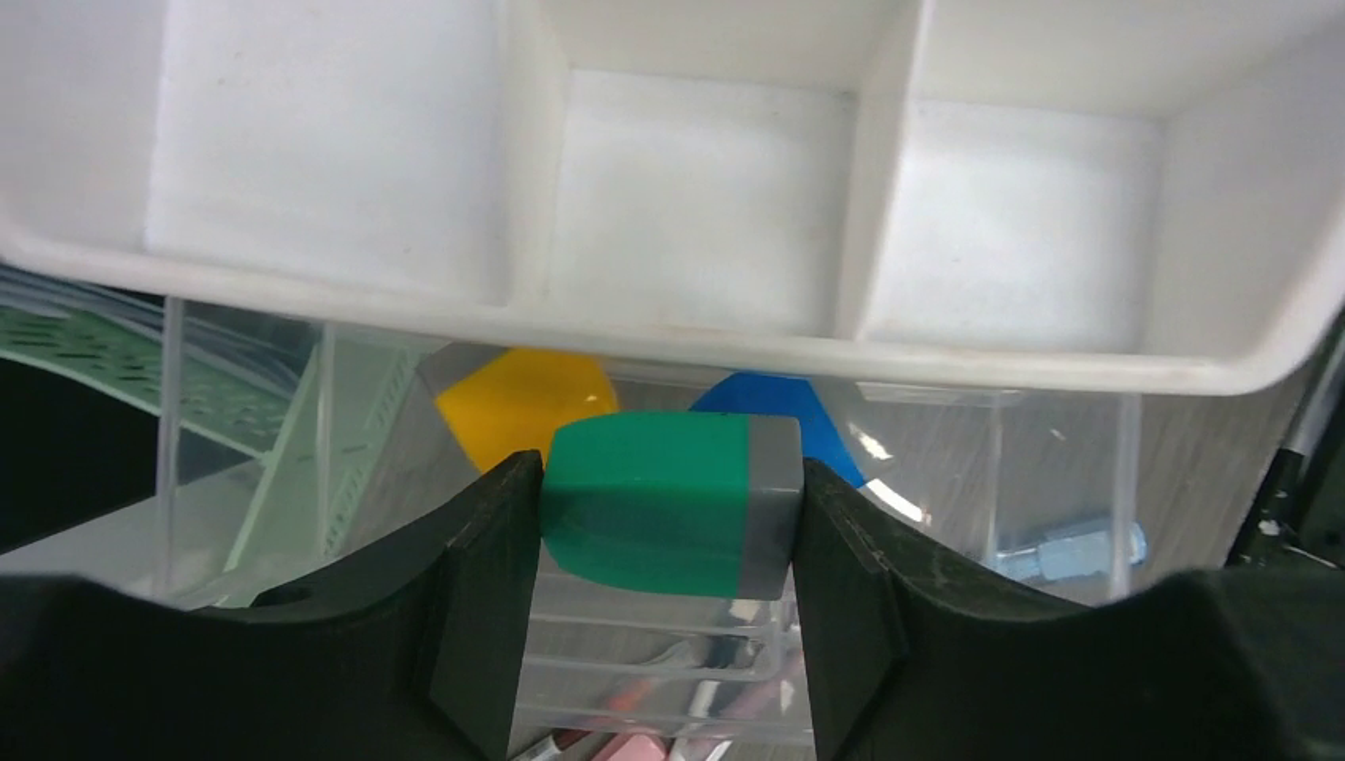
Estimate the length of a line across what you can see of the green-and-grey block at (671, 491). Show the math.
Actual size: about 3.8 cm
Edge pixels: (665, 593), (677, 411)
Size in the image = sqrt((677 - 665)^2 + (593 - 411)^2) = 182 px
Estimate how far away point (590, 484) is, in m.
0.128
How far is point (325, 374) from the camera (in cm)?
27.6
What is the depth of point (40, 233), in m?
0.118
